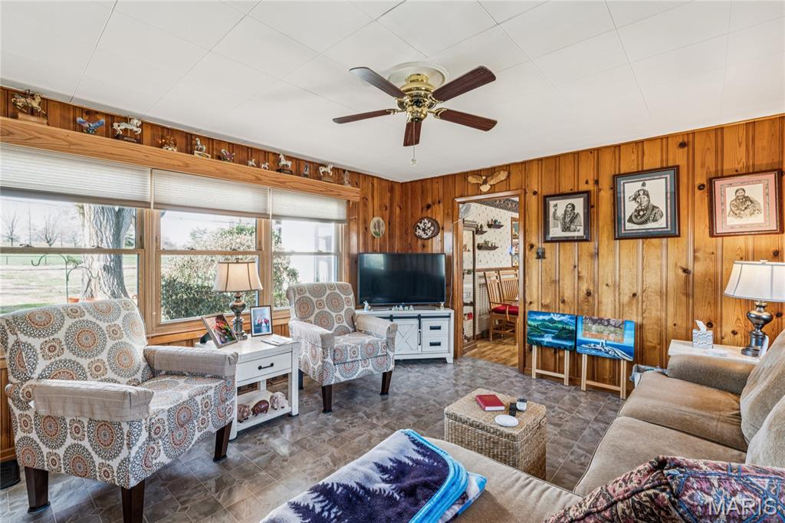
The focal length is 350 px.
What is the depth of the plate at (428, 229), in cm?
481.8
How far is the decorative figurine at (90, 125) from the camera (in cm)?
250.9
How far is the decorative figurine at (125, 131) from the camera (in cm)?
265.9
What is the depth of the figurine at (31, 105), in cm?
227.4
